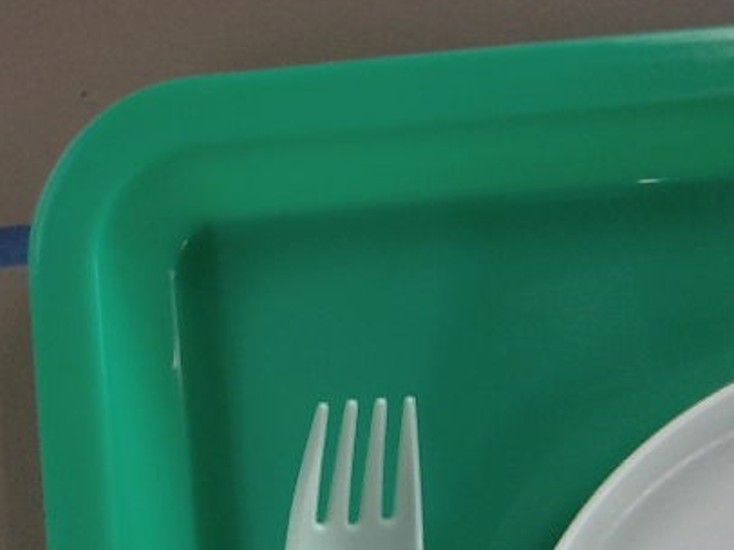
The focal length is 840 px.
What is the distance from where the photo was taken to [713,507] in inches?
7.33

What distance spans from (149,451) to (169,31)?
0.10 meters

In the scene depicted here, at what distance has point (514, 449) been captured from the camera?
0.19 meters

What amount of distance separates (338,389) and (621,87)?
0.09 meters

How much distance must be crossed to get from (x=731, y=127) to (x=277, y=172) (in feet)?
0.31

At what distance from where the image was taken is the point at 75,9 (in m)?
0.20

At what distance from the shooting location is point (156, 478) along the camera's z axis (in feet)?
0.57

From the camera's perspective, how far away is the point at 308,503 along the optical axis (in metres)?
0.17

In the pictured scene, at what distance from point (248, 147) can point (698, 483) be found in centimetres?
12.0

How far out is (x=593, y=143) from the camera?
184mm

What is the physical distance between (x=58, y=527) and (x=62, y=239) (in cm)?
5.7

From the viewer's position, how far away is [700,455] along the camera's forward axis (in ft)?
0.60

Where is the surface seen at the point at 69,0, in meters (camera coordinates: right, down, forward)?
(-0.072, -0.067, 0.204)

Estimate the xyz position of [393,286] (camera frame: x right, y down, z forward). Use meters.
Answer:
(0.006, 0.003, 0.196)

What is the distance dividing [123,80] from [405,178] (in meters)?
0.07

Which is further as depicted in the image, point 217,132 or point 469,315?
point 469,315

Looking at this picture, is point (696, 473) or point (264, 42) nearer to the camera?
point (696, 473)

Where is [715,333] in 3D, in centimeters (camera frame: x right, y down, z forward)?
(7.9, 1.4, 19.8)

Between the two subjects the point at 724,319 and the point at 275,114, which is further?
the point at 724,319

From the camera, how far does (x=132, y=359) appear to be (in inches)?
6.77

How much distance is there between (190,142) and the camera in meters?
0.17
